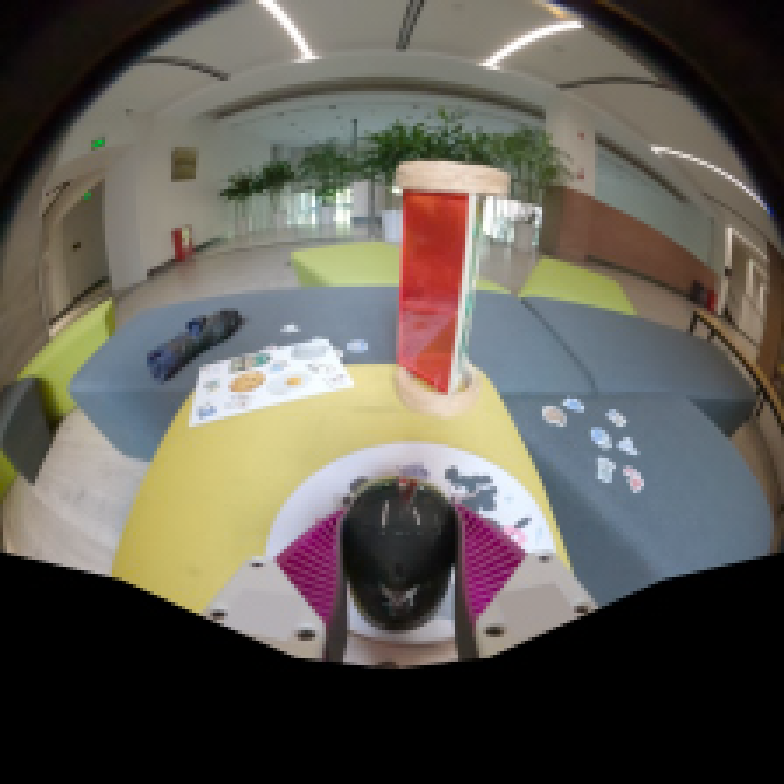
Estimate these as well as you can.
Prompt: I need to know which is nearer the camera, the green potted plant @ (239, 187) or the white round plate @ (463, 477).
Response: The white round plate is the nearer one.

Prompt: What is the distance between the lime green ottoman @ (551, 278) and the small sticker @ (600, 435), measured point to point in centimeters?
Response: Roughly 93.6 cm in a straight line.

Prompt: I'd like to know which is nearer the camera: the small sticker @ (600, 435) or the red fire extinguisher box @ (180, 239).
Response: The small sticker is closer.

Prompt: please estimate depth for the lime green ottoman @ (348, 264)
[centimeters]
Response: Around 103.7 cm.

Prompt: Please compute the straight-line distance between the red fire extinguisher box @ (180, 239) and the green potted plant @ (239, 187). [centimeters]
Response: I get 195.3 cm.

